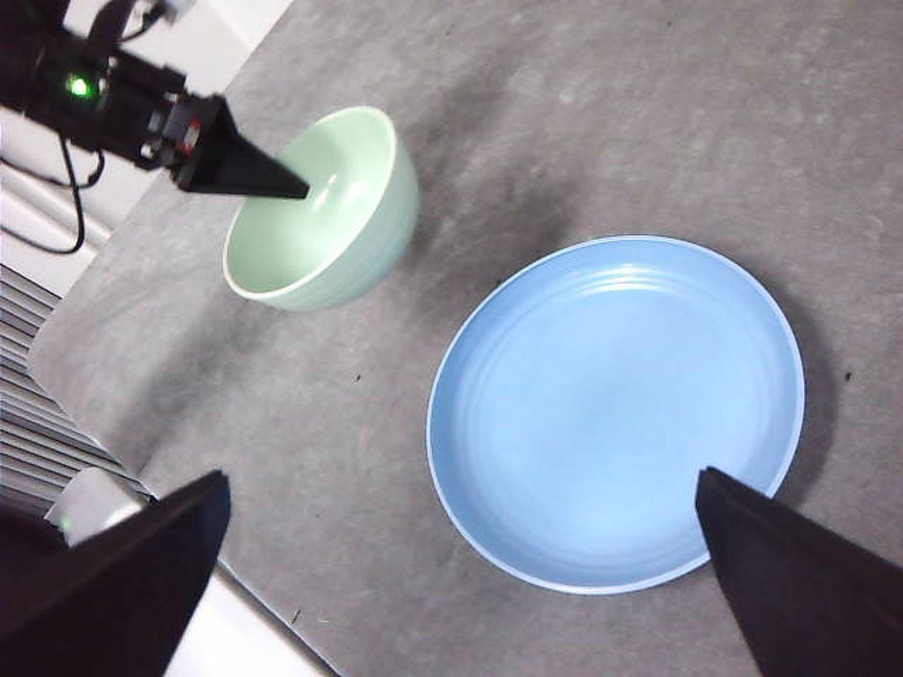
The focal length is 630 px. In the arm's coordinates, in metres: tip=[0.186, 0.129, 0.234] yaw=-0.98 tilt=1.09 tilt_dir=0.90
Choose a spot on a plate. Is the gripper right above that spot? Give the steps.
Plate: at (631, 363)
Where the gripper would land: (713, 667)
Error right in the image ≈ -0.008 m
Error up in the image ≈ 0.152 m
Image right, in the arm's axes = (cos(yaw), sin(yaw)) = (cos(-0.98), sin(-0.98)) = (0.557, -0.830)
Image up, in the arm's axes = (-sin(yaw), cos(yaw)) = (0.830, 0.557)
Move = error right × image right + error up × image up = -0.008 × (0.557, -0.830) + 0.152 × (0.830, 0.557) = (0.122, 0.091) m
Target = tip + move = (0.186, 0.129) + (0.122, 0.091) = (0.308, 0.220) m
Length of the move = √(0.122² + 0.091²) = 0.152 m
Lined up (within 0.02 m)? 0.152 ≥ 0.02, so no
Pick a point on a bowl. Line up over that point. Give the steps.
Bowl: at (312, 253)
Where the gripper would land: (713, 667)
Error right in the image ≈ -0.186 m
Error up in the image ≈ 0.250 m
Image right, in the arm's axes = (cos(yaw), sin(yaw)) = (cos(-0.98), sin(-0.98)) = (0.557, -0.830)
Image up, in the arm's axes = (-sin(yaw), cos(yaw)) = (0.830, 0.557)
Move = error right × image right + error up × image up = -0.186 × (0.557, -0.830) + 0.250 × (0.830, 0.557) = (0.104, 0.294) m
Target = tip + move = (0.186, 0.129) + (0.104, 0.294) = (0.290, 0.423) m
Length of the move = √(0.104² + 0.294²) = 0.312 m
Already lined up (within 0.02 m)? 0.312 ≥ 0.02, so no
